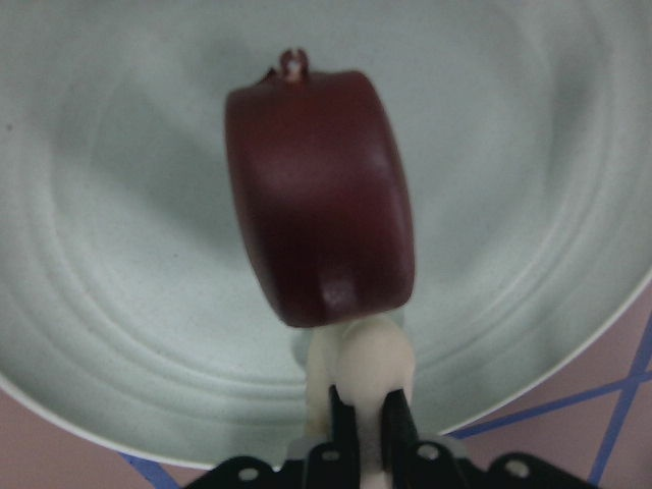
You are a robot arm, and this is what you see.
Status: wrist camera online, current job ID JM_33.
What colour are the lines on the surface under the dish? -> Blue
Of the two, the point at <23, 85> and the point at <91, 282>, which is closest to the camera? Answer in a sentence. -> Comparing the point at <23, 85> with the point at <91, 282>, the nearer to the camera is the point at <23, 85>.
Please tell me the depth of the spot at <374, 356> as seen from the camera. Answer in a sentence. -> The spot at <374, 356> is at a depth of 147 mm.
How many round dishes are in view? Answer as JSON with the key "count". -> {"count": 1}
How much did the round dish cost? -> Can't tell from the photo
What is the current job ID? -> JM_33
